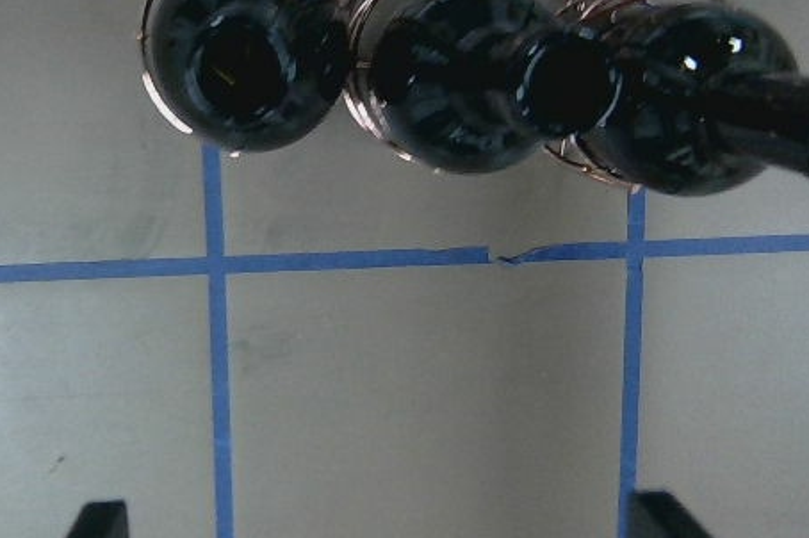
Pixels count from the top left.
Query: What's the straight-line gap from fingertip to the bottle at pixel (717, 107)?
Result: About 183 mm
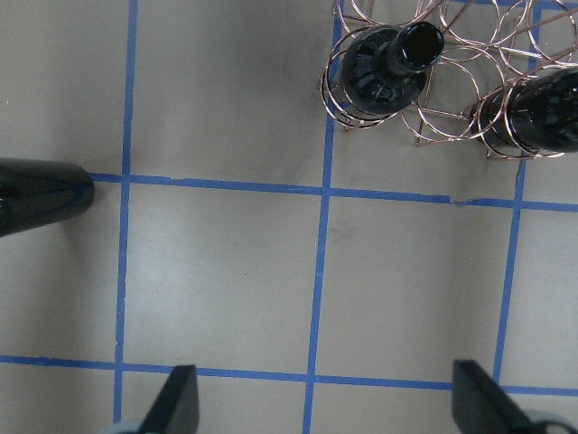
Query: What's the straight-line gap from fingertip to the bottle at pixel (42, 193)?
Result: About 348 mm
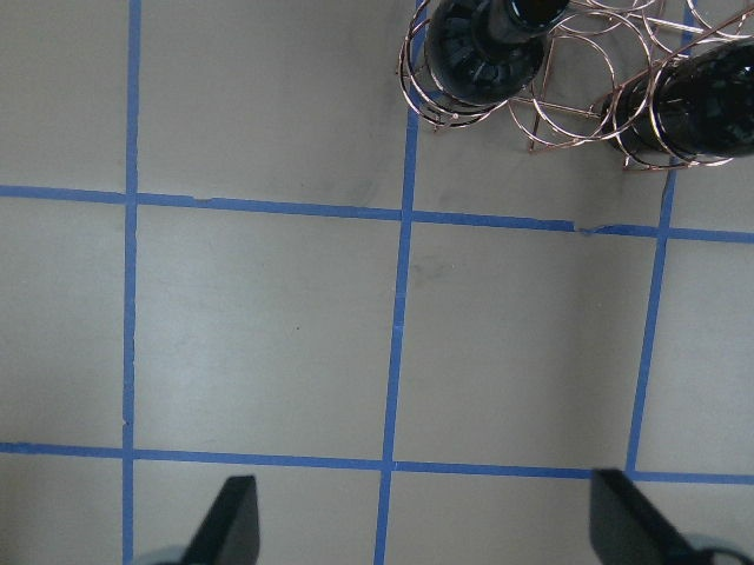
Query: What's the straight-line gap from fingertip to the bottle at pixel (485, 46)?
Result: About 233 mm
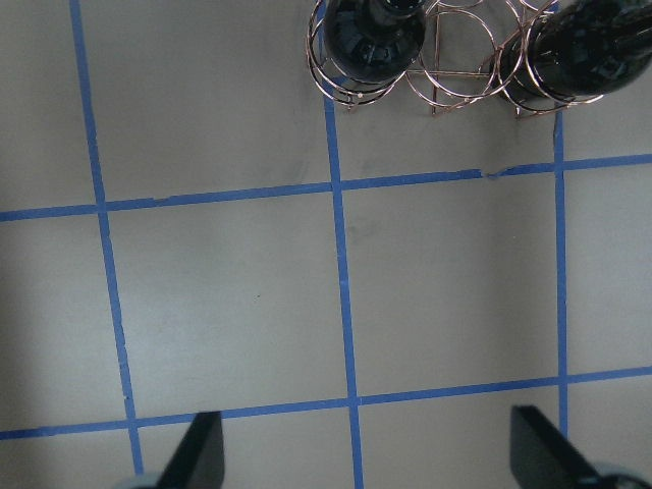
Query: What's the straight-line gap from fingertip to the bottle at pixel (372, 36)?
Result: About 239 mm
